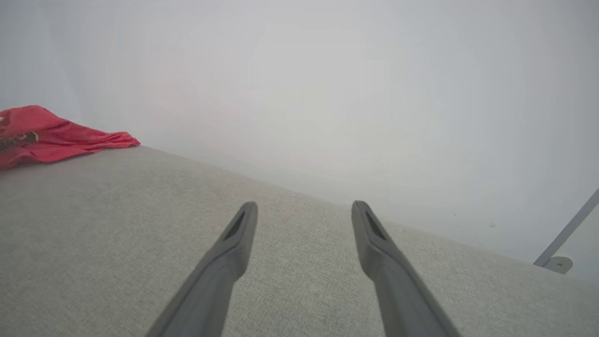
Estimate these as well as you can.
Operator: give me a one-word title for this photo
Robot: emptiness
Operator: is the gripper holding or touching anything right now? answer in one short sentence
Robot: no, the gripper is open with nothing between its fingers.
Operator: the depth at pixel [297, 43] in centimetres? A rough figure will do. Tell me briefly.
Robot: Roughly 41 centimeters from the viewpoint.
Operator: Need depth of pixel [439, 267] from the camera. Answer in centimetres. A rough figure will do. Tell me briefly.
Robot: 26 centimeters, roughly.
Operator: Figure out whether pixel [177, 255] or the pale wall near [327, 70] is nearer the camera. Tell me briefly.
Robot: Pixel [177, 255] is closer to the camera.
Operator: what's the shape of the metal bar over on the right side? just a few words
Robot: straight, thin and slanted
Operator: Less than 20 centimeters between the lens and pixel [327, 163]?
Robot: no
